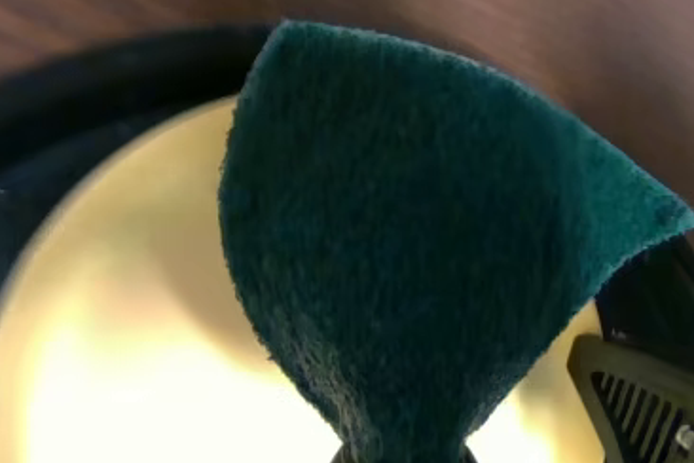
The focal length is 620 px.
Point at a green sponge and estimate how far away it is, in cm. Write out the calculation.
Location: (438, 213)
Opposite edges: (234, 124), (526, 370)
Apparent span = √((526 - 234)² + (370 - 124)²) = 382 px
Physical span ≈ 4.8 cm
Distance from the camera = focal length · physical span / apparent span = 620 · 4.8 / 382 = 7.8 cm
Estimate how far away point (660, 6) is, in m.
0.29
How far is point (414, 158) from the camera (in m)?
0.07
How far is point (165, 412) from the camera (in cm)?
17.3
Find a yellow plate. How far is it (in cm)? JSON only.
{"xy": [152, 446], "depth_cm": 17.1}
